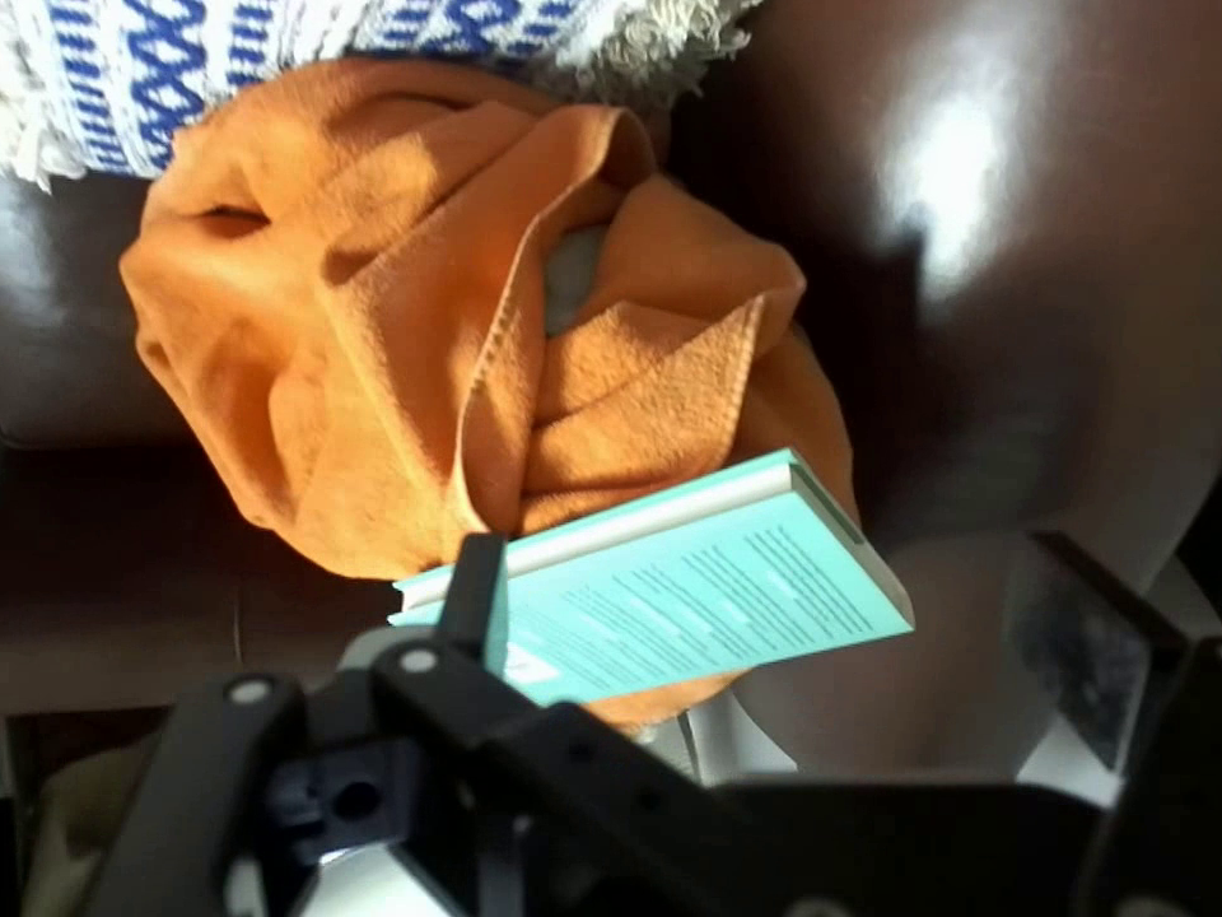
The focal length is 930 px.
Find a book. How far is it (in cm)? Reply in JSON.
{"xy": [718, 577], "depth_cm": 45.4}
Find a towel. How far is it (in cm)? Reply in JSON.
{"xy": [368, 201], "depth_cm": 49.4}
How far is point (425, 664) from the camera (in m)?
0.11
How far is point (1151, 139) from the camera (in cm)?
41.1
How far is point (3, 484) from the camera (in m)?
0.89
